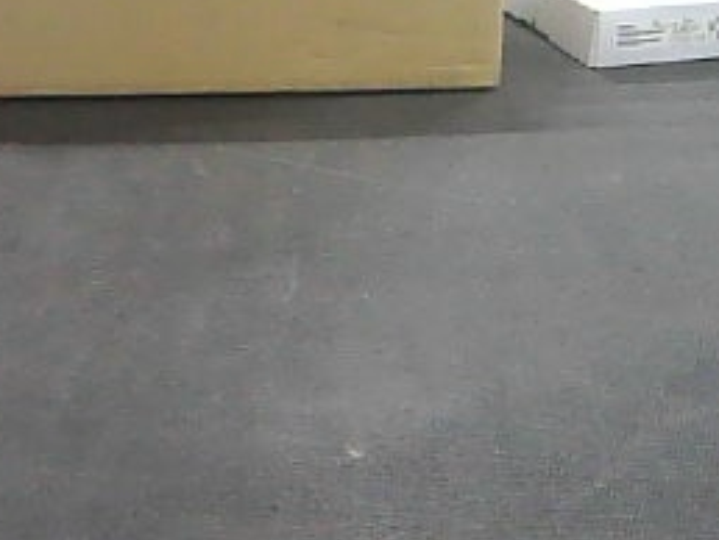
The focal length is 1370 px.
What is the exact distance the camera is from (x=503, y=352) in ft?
1.97

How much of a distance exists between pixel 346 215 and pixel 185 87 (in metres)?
0.30

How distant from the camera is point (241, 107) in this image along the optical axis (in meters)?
1.01

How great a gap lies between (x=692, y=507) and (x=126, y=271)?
1.079 feet

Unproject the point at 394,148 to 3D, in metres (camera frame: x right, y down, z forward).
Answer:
(0.023, -0.078, 0.897)

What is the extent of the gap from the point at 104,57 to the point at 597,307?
51.8cm

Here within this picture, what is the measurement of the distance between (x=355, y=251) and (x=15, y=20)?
42.9cm

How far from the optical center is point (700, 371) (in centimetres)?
57.9

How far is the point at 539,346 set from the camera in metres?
0.60

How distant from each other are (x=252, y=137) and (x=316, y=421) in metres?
0.43

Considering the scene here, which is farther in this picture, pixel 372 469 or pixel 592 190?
pixel 592 190

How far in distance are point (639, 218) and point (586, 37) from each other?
36.8cm

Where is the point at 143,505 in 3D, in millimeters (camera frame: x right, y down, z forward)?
(-76, 84, 479)

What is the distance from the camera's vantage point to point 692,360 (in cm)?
58.8

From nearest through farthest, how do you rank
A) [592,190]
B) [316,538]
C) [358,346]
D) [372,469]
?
[316,538], [372,469], [358,346], [592,190]

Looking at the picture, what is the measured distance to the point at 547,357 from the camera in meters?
0.59

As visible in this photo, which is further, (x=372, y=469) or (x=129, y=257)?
(x=129, y=257)

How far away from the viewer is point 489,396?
0.56 m

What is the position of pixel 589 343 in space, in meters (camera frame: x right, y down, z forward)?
(0.099, 0.032, 0.605)

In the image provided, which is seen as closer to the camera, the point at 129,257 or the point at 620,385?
the point at 620,385

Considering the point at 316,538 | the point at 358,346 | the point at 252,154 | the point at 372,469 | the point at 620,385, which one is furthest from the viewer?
the point at 252,154

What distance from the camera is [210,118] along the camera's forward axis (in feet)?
3.23

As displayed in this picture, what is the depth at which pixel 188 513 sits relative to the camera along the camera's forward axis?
475mm
